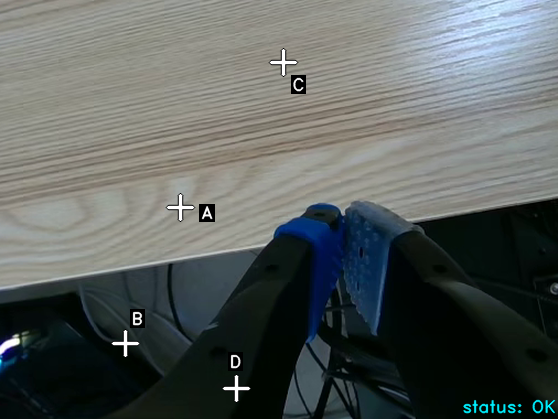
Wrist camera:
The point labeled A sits 0.18 meters from the camera.
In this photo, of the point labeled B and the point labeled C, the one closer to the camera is the point labeled C.
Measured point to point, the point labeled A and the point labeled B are 0.81 meters apart.
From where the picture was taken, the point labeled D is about 0.06 meters away.
